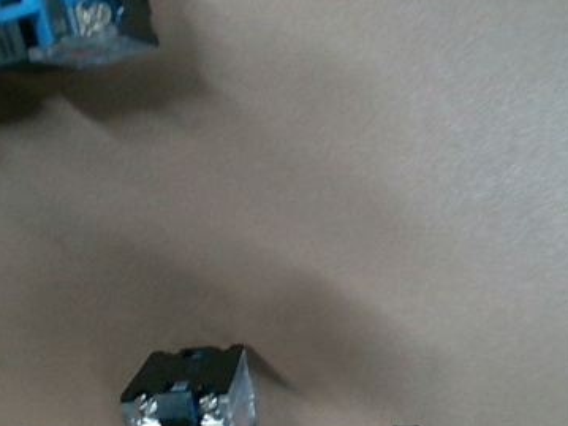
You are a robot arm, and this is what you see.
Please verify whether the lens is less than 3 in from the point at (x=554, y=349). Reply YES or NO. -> NO
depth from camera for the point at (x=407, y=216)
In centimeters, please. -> Somewhere near 17.9 cm.
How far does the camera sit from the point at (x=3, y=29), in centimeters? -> 14.4 cm or so.
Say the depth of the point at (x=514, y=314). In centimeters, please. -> It's about 18.1 cm away.
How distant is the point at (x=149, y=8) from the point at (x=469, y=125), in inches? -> Around 3.8 in.
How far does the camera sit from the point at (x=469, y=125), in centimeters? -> 17.3 cm or so.
